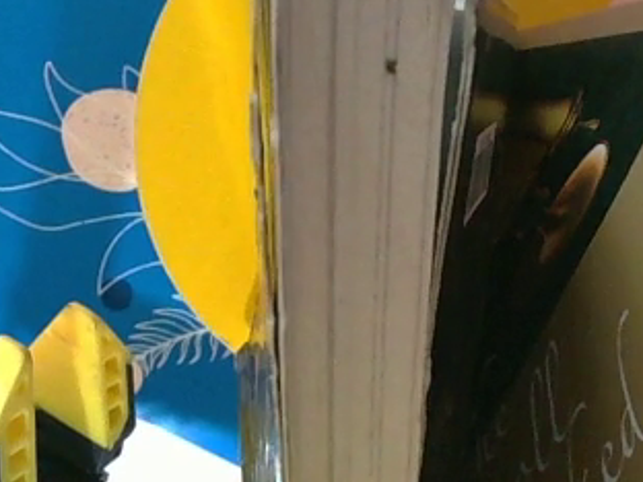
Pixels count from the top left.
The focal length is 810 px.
Looking through the camera, pixel (46, 266) is about 852 mm away.
Looking through the camera, pixel (40, 480) is about 332 mm away.
Looking through the camera, pixel (328, 369) is about 72 mm away.
Looking through the camera, pixel (225, 324) is about 297 mm away.
Looking through the camera, pixel (371, 258) is about 72 mm away.
Looking through the camera, pixel (617, 272) is about 140 mm away.
